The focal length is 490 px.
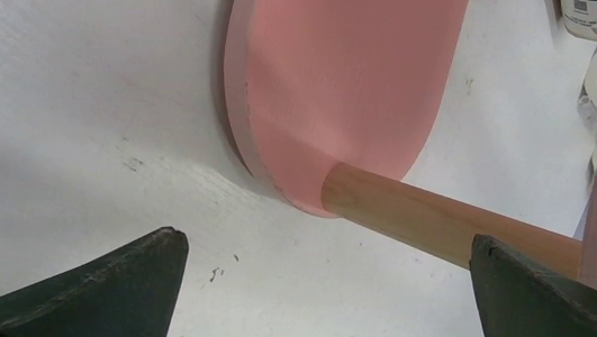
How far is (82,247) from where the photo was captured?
22.0 centimetres

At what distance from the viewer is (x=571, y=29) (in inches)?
20.60

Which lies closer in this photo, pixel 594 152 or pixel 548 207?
pixel 548 207

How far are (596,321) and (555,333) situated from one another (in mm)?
13

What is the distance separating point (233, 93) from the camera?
234mm

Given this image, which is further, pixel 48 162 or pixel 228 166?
pixel 228 166

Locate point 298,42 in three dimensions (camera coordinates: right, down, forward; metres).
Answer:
(0.001, -0.061, 0.240)

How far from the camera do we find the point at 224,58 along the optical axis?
24.7 cm

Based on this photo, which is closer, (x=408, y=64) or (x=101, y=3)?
(x=101, y=3)

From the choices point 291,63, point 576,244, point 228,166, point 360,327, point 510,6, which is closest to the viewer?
point 576,244

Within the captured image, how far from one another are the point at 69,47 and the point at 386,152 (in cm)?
19.0

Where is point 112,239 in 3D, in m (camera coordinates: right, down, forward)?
(-0.084, 0.033, 0.230)

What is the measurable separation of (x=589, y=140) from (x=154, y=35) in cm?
76.6

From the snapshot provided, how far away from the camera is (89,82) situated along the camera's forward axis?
0.675ft

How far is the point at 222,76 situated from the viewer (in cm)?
24.9

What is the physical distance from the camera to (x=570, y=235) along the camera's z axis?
2.714 feet

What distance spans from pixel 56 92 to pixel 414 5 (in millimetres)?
205

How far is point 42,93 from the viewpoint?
195 mm

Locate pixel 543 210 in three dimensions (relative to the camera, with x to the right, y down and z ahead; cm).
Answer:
(35.8, 6.1, 67.8)

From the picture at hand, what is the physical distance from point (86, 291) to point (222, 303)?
0.646ft

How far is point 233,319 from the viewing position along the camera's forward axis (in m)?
0.295

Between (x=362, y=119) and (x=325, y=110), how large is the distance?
33mm

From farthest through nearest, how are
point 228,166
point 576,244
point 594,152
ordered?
point 594,152 → point 228,166 → point 576,244
